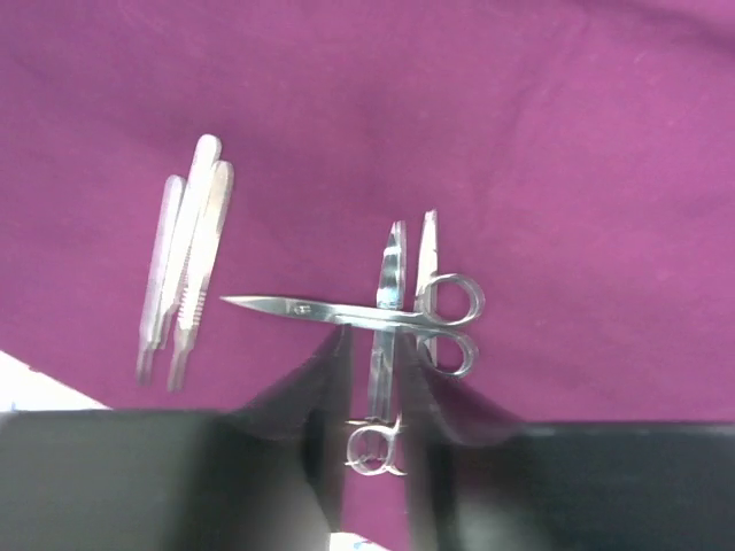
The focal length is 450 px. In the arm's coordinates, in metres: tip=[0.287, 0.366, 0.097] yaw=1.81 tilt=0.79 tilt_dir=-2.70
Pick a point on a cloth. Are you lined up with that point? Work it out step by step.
Cloth: pixel (563, 126)
Where the gripper would land if lowered vertically: (405, 302)
Offset right in the picture ≈ 0.070 m
Offset up in the picture ≈ 0.081 m
Picture right, in the arm's axes = (cos(yaw), sin(yaw)) = (cos(1.81), sin(1.81)) = (-0.237, 0.972)
Picture up, in the arm's axes = (-sin(yaw), cos(yaw)) = (-0.972, -0.237)
Move = offset right × picture right + offset up × picture up = 0.070 × (-0.237, 0.972) + 0.081 × (-0.972, -0.237) = (-0.095, 0.049) m
Goal = tip + move = (0.287, 0.366) + (-0.095, 0.049) = (0.192, 0.415) m
Length of the move = √((-0.095)² + 0.049²) = 0.107 m
Lined up (within 0.02 m)? 0.107 ≥ 0.02, so no
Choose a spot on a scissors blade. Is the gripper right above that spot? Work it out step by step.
Scissors blade: pixel (427, 249)
Where the gripper would land if lowered vertically: (405, 302)
Offset right in the picture ≈ 0.011 m
Offset up in the picture ≈ 0.026 m
Picture right, in the arm's axes = (cos(yaw), sin(yaw)) = (cos(1.81), sin(1.81)) = (-0.237, 0.972)
Picture up, in the arm's axes = (-sin(yaw), cos(yaw)) = (-0.972, -0.237)
Move = offset right × picture right + offset up × picture up = 0.011 × (-0.237, 0.972) + 0.026 × (-0.972, -0.237) = (-0.028, 0.005) m
Goal = tip + move = (0.287, 0.366) + (-0.028, 0.005) = (0.259, 0.371) m
Length of the move = √((-0.028)² + 0.005²) = 0.028 m
Lined up (within 0.02 m)? 0.028 ≥ 0.02, so no
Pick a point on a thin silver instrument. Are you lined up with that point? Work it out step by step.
Thin silver instrument: pixel (221, 178)
Where the gripper would land if lowered vertically: (405, 302)
Offset right in the picture ≈ -0.096 m
Offset up in the picture ≈ 0.062 m
Picture right, in the arm's axes = (cos(yaw), sin(yaw)) = (cos(1.81), sin(1.81)) = (-0.237, 0.972)
Picture up, in the arm's axes = (-sin(yaw), cos(yaw)) = (-0.972, -0.237)
Move = offset right × picture right + offset up × picture up = -0.096 × (-0.237, 0.972) + 0.062 × (-0.972, -0.237) = (-0.038, -0.108) m
Goal = tip + move = (0.287, 0.366) + (-0.038, -0.108) = (0.249, 0.258) m
Length of the move = √((-0.038)² + (-0.108)²) = 0.114 m
Lined up (within 0.02 m)? 0.114 ≥ 0.02, so no
